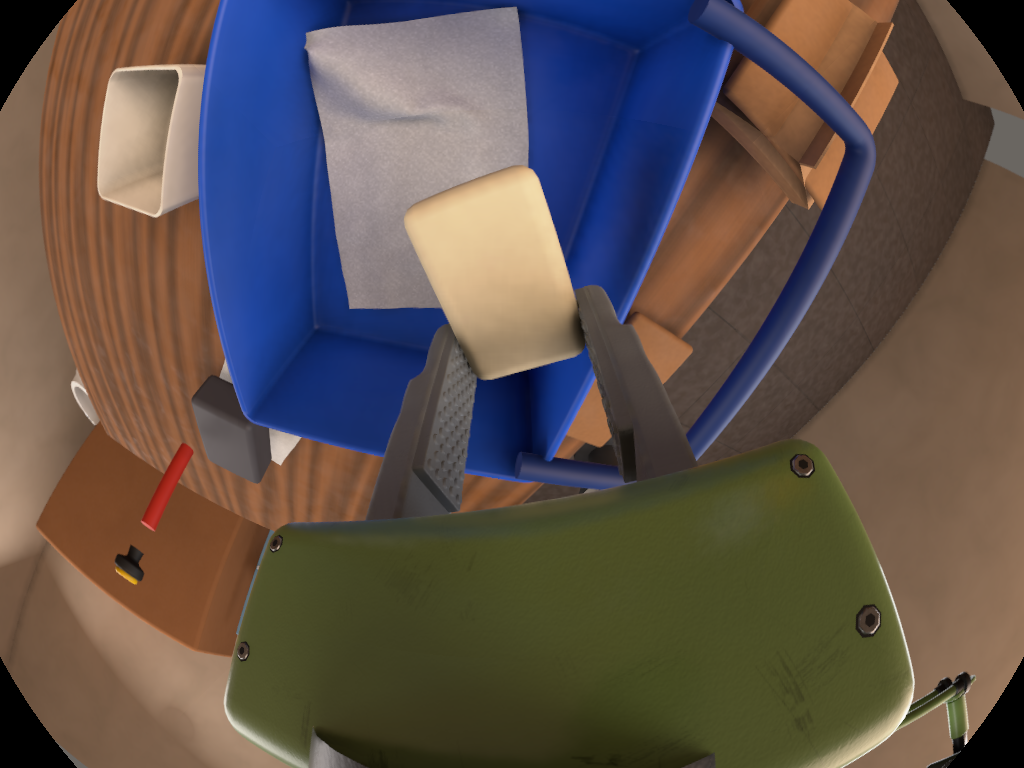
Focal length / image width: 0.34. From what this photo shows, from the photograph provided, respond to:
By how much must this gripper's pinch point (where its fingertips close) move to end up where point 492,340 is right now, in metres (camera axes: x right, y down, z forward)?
(-0.011, 0.014, -0.024)

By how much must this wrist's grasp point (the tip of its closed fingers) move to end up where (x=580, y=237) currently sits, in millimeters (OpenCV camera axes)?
(44, -76, 88)

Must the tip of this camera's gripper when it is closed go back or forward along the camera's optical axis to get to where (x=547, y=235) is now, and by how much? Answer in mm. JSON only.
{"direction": "back", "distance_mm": 45}

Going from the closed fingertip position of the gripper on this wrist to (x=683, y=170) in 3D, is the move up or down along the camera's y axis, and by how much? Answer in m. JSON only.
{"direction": "up", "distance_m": 0.055}

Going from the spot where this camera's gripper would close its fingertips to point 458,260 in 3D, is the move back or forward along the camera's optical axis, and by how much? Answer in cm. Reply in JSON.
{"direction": "back", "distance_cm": 4.1}

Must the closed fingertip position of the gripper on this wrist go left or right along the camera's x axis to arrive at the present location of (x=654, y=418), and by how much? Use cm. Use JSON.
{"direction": "right", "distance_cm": 2.5}

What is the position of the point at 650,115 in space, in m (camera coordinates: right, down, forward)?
(0.072, -0.140, 0.134)

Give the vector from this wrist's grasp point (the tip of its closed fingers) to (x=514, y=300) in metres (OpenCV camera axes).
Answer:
(-0.004, 0.002, -0.033)

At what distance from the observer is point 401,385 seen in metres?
0.268

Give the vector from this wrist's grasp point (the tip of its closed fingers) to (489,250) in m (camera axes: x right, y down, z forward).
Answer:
(-0.011, -0.012, -0.043)

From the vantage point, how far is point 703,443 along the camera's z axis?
19.7cm

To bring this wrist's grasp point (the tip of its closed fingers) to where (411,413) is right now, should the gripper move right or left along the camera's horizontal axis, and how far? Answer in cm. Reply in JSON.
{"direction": "left", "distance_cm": 3.3}

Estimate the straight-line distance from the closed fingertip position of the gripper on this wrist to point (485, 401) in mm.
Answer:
145

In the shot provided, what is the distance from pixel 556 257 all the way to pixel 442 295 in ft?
0.126

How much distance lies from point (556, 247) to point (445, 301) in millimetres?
40

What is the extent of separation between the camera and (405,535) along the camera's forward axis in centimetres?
5.0

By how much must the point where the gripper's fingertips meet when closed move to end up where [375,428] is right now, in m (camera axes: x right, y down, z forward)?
(-0.099, 0.059, 0.086)

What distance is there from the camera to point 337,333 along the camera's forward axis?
0.965 ft

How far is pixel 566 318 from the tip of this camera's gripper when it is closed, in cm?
3.3

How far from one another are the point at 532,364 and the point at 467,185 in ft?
0.214
